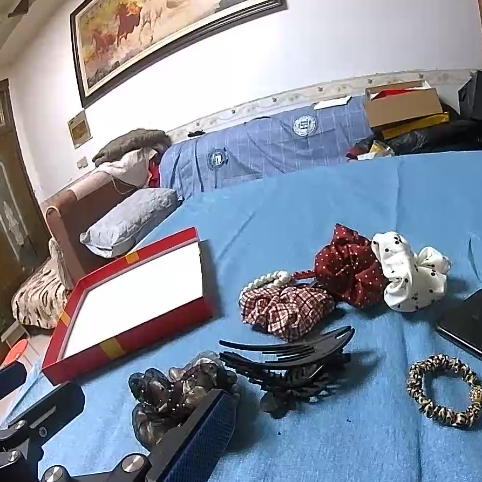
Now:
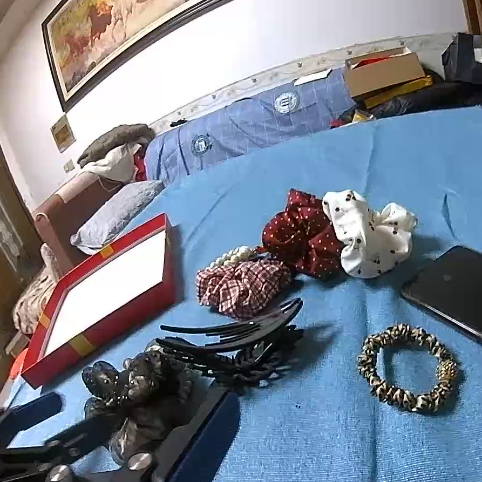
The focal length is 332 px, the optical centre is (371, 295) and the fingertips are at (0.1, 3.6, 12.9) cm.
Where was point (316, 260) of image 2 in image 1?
[362, 293]
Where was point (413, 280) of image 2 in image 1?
[445, 317]
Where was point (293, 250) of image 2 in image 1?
[341, 281]
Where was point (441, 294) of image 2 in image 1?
[471, 331]
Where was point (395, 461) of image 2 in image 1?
[438, 467]
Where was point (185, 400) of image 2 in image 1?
[235, 411]
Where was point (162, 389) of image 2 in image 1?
[218, 400]
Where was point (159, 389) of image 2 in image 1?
[214, 399]
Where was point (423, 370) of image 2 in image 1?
[457, 393]
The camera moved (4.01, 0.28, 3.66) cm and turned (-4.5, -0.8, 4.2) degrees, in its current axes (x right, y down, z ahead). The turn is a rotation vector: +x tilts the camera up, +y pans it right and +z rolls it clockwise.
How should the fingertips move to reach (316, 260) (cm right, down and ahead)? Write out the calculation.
Same point in image 1: (362, 293)
Lens distortion: small
Corrected for the turn = (362, 293) rotated by (4.5, 0.8, -4.2) degrees = (366, 267)
Shift in x = 366 - 316 = 50 px
Pixels from centre = 366 - 371 = -5 px
Depth = (focal length * move right - pixels from centre * move ahead) / shift = (332 * 4.01 - (-5) * 3.66) / 50 = (1331.32 - (-18.3)) / 50 = 1349.62 / 50 = 27.0 cm
Right of the camera = (x - centre x) * depth / focal length = (316 - 371) * 27.0 / 332 = -4.5 cm
Down from the camera = (y - centre y) * depth / focal length = (260 - 295) * 27.0 / 332 = -2.8 cm
Offset = (right, down, depth) - fingertips = (-4.5, -2.8, 27.0) - (0.1, 3.6, 12.9) = (-4.6, -6.4, 14.1) cm
Would closing now pinch that exact spot? no
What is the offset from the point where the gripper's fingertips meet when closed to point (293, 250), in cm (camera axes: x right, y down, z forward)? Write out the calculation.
Same point in image 1: (341, 281)
Lens distortion: small
Corrected for the turn = (341, 281) rotated by (4.5, 0.8, -4.2) degrees = (344, 257)
Shift in x = 344 - 293 = 51 px
Pixels from centre = 344 - 371 = -27 px
Depth = (focal length * move right - pixels from centre * move ahead) / shift = (332 * 4.01 - (-27) * 3.66) / 51 = (1331.32 - (-98.82)) / 51 = 1430.14 / 51 = 28.0 cm
Right of the camera ~ -6.8 cm
Down from the camera ~ -4.0 cm
Offset = (right, down, depth) - fingertips = (-6.8, -4.0, 28.0) - (0.1, 3.6, 12.9) = (-6.9, -7.6, 15.1) cm
Would closing now pinch that exact spot? no
